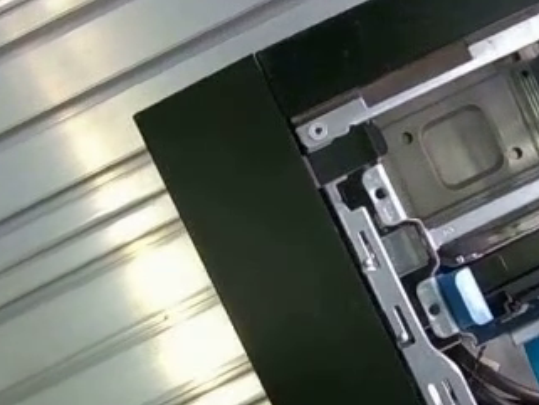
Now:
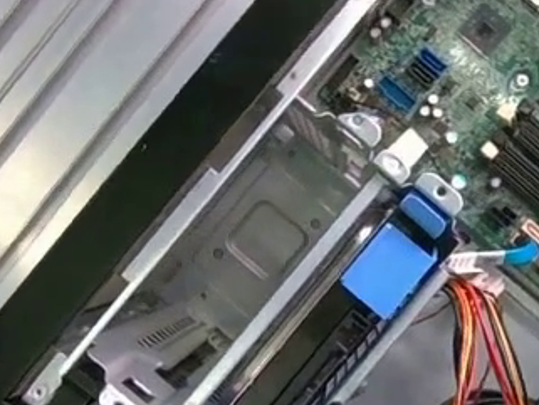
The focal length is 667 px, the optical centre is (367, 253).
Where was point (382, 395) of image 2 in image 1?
[504, 353]
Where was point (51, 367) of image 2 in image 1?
[344, 110]
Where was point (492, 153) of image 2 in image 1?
out of view
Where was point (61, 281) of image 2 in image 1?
[413, 17]
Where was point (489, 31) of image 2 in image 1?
out of view
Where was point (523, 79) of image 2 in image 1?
out of view
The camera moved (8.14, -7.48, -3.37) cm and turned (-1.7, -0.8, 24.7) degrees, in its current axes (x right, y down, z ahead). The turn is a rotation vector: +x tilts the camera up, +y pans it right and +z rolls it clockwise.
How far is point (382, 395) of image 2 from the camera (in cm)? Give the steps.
In image 1: (504, 353)
Lens distortion: small
Corrected for the turn = (504, 353) rotated by (1.7, 0.8, -24.7) degrees = (538, 265)
Disparity in x = 538 - 382 = 156 px
Pixels from centre = 538 - 367 = 171 px
Depth = (focal length × move right - pixels from centre × move ahead) / disparity = (667 × 8.14 - 171 × (-3.37)) / 156 = (5429.38 - (-576.27)) / 156 = 6005.65 / 156 = 38.5 cm
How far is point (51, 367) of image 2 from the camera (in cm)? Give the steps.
In image 1: (344, 110)
Lens distortion: small
Corrected for the turn = (344, 110) rotated by (1.7, 0.8, -24.7) degrees = (291, 111)
Disparity in y = 111 - 367 = -256 px
Pixels from centre = 111 - 253 = -142 px
Depth = (focal length × move down - pixels from centre × move ahead) / disparity = (667 × (-7.48) - (-142) × (-3.37)) / (-256) = (-4989.16 - 478.54) / (-256) = -5467.7 / (-256) = 21.4 cm
